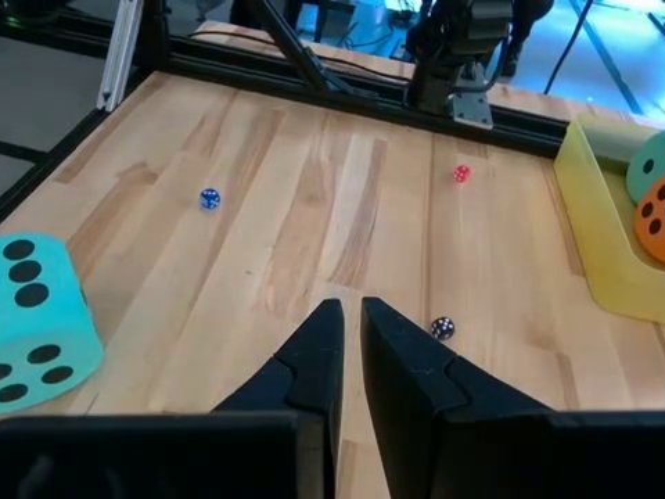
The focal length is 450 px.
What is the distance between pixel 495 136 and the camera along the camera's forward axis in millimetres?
571

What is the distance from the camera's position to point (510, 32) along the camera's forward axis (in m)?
0.543

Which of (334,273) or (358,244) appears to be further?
(358,244)

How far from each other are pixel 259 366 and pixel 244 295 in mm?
64

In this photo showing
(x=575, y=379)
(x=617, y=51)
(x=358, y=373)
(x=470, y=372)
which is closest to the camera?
(x=470, y=372)

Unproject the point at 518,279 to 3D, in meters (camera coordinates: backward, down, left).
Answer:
(-0.427, 0.028, -0.174)

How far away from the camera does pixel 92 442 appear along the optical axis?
3.3cm

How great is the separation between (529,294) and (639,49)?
155.90 inches

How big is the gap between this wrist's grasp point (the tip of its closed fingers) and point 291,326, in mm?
251

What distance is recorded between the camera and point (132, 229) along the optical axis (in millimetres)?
393

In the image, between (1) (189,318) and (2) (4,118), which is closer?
(1) (189,318)

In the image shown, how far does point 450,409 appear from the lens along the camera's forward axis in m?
0.061

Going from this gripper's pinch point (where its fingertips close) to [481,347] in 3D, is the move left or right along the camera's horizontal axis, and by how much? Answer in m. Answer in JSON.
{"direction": "right", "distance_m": 0.113}

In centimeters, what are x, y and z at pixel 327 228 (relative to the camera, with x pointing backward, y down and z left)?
(-43.3, -2.1, 0.5)

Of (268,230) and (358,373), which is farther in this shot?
(268,230)

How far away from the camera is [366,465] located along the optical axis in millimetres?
292

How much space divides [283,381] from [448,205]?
0.443 m

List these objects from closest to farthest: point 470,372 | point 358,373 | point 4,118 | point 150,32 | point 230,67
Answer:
point 470,372
point 358,373
point 150,32
point 230,67
point 4,118

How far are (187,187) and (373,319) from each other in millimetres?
386

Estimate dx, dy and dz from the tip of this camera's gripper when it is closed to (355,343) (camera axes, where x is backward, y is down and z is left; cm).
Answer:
(-24.2, 5.5, -1.0)

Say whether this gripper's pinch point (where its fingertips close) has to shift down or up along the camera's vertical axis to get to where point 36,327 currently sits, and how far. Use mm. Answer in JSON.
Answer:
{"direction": "down", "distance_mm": 25}

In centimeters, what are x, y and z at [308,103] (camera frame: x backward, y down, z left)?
(-57.7, -18.8, 3.2)

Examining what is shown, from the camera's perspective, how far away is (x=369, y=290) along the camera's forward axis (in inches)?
15.34

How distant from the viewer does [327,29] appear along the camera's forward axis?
2592mm

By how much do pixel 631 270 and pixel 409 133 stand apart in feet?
0.960

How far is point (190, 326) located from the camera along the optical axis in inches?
13.34

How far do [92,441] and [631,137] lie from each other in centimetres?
66.1
